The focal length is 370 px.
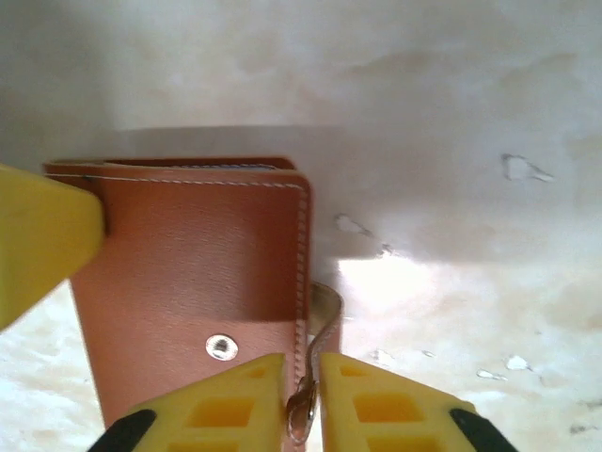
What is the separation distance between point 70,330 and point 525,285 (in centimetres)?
16.4

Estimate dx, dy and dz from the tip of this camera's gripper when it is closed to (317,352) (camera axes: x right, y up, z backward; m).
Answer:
(0.004, 0.001, -0.011)

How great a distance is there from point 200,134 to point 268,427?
0.081 meters

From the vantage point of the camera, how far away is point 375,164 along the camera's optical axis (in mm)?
109

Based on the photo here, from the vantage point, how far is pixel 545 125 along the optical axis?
102 millimetres

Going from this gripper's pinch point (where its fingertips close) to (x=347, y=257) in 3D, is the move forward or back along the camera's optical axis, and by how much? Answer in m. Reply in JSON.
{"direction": "forward", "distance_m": 0.028}

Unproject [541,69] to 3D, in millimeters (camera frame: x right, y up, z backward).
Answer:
(63, 42, -96)

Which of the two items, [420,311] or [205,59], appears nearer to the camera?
[205,59]

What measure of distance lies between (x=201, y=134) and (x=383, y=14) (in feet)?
0.192

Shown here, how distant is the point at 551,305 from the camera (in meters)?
0.123

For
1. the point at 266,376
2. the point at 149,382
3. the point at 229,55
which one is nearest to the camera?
the point at 266,376

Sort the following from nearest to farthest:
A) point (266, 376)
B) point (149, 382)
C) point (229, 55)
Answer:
point (266, 376)
point (229, 55)
point (149, 382)

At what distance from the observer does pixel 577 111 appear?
100 mm

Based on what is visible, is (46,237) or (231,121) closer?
(46,237)

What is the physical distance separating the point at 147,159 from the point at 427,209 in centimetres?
8.7

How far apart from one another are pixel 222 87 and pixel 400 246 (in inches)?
2.82

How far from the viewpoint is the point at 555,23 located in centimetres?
9.2

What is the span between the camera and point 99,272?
0.110 meters

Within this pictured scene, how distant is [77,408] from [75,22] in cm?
14.7

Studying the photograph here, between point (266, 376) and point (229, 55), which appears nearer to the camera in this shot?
point (266, 376)

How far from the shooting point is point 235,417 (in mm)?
69

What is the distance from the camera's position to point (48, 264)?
0.082 meters

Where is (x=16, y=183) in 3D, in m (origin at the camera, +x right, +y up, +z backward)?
(-0.056, 0.009, -0.072)

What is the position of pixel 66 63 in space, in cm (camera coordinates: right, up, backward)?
(-6.6, 4.7, -10.3)

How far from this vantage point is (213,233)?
0.101m

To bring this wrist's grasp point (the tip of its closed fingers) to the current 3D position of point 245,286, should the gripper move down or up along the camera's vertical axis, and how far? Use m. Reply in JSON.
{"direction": "up", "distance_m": 0.019}

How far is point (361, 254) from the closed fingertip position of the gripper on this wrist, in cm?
4.3
